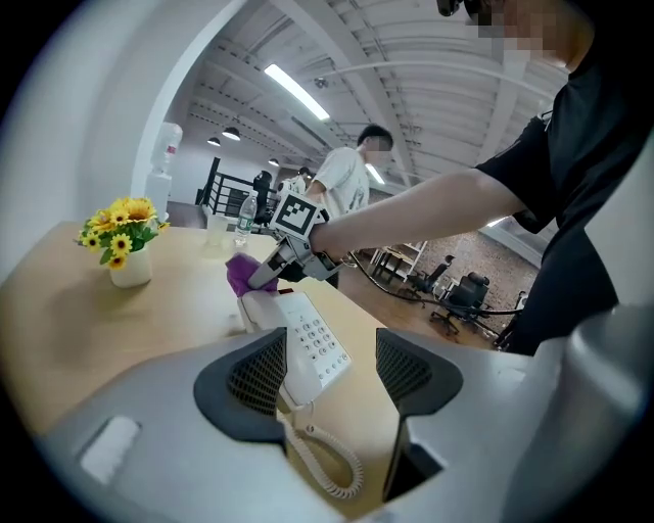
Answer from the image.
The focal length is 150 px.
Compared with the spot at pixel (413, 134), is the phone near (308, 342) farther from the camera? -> no
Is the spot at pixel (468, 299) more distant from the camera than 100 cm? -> yes
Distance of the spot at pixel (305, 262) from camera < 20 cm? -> no
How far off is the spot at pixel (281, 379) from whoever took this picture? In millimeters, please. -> 77 mm
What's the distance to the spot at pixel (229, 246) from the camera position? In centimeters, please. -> 55.2 cm
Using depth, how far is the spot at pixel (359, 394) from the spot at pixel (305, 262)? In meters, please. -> 0.270 m
